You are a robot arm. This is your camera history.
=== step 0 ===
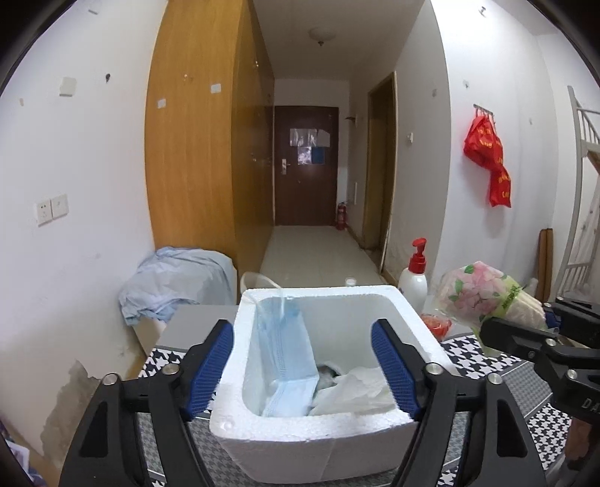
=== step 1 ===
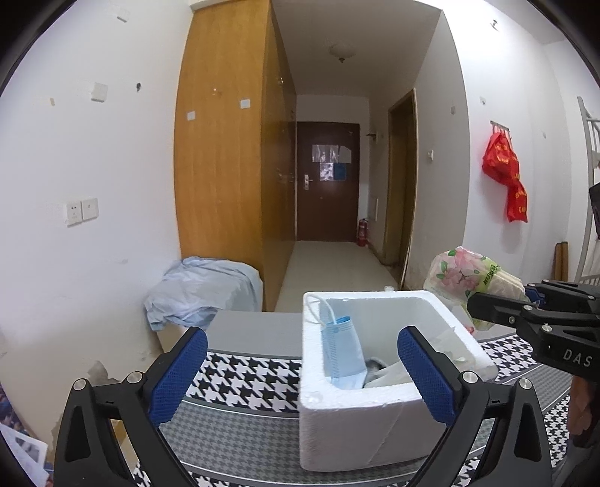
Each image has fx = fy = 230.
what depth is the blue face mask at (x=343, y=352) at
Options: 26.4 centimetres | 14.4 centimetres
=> 26.4 centimetres
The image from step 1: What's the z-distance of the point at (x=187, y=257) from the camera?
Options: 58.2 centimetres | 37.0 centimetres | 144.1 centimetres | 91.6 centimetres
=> 144.1 centimetres
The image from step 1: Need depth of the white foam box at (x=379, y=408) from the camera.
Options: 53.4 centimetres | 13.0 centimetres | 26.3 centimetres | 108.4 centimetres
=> 13.0 centimetres
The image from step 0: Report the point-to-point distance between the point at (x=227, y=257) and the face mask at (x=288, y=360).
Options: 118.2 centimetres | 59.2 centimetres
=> 118.2 centimetres
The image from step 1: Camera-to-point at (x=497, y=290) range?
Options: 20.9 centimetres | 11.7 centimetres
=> 11.7 centimetres
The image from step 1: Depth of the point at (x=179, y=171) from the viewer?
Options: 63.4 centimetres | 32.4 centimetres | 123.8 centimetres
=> 123.8 centimetres
